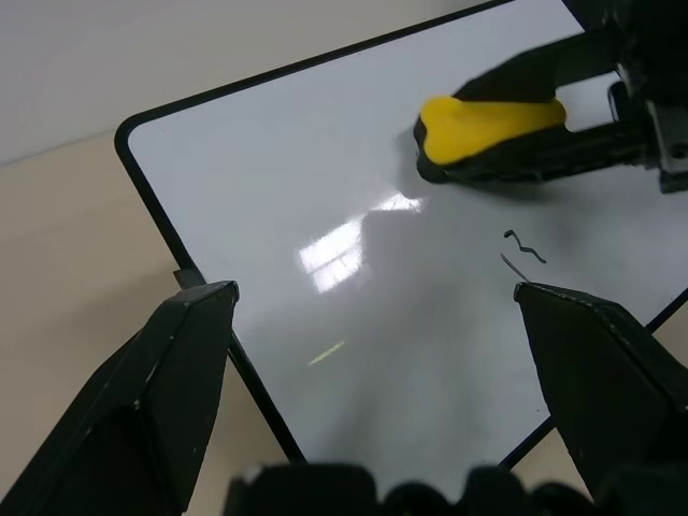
The picture puts the whiteboard at (323, 162) at a depth of 7.2 inches.
The picture puts pixel (509, 225) at a depth of 7.9 inches.
The picture puts pixel (281, 181) at a depth of 6.9 inches.
The picture puts pixel (541, 232) at a depth of 8.0 inches.
The picture puts pixel (297, 171) at a depth of 7.0 inches.
The picture puts pixel (264, 364) at a depth of 6.0 inches.
